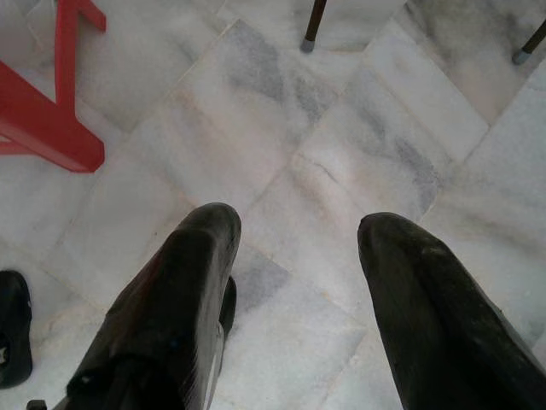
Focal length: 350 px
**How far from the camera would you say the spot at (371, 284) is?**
Around 99 mm.

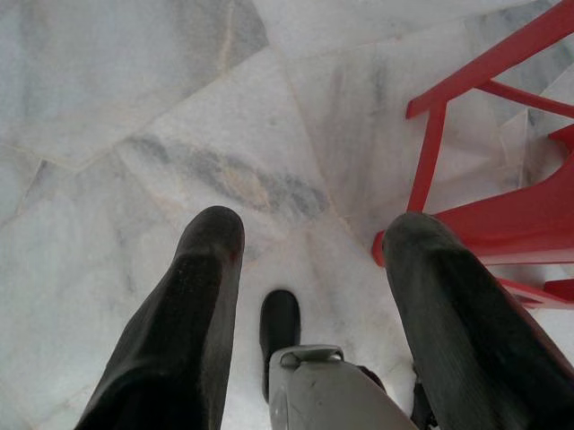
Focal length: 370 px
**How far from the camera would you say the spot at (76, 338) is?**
Around 665 mm.

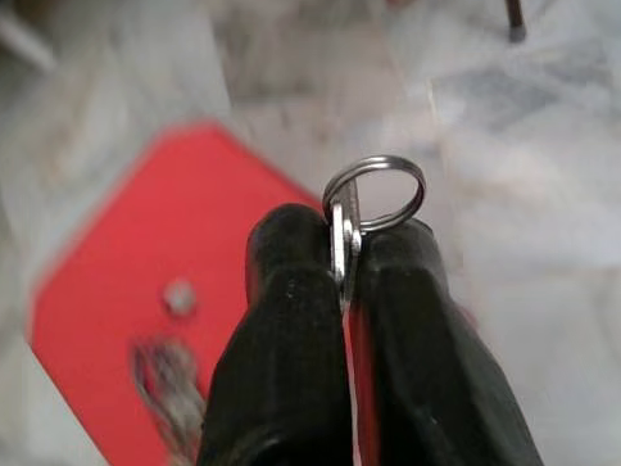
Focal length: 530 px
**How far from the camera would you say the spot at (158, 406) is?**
Around 412 mm.

